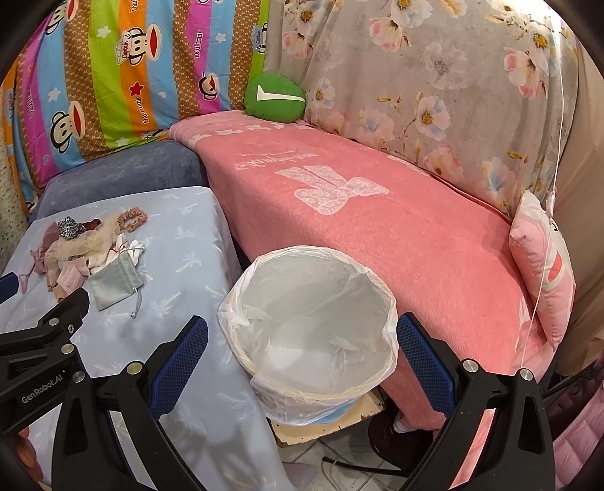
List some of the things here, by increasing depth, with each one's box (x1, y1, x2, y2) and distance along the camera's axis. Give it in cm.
1. gray drawstring pouch: [88, 252, 143, 318]; 28.7 cm
2. pink blanket: [169, 111, 553, 429]; 41.5 cm
3. brown hair scrunchie: [117, 207, 148, 232]; 41.9 cm
4. white lined trash bin: [218, 246, 399, 425]; 50.6 cm
5. green round pillow: [244, 74, 305, 123]; 106.3 cm

